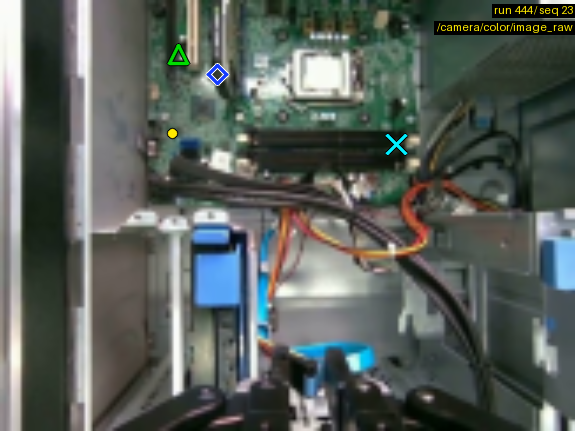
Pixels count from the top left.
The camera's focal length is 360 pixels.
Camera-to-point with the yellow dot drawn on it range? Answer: approximately 12.4 inches
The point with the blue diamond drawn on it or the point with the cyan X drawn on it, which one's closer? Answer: the point with the blue diamond drawn on it
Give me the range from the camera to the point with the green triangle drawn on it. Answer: approximately 12.4 inches
